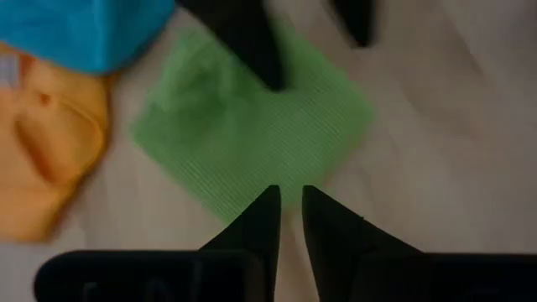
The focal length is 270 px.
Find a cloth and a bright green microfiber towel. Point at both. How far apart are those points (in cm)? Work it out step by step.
Cloth: at (53, 100), depth ≈ 19.5 cm
Bright green microfiber towel: at (239, 137), depth ≈ 17.8 cm
Gap in the image plane ≈ 14.1 cm
Depth gap = 19.5 - 17.8 = 1.7 cm
Distance = √(gap in the image plane² + depth gap²) = √(14.1² + 1.7²) = 14.2 cm
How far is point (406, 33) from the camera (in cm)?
18.0
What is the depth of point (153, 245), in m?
0.17
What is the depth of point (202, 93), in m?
0.18
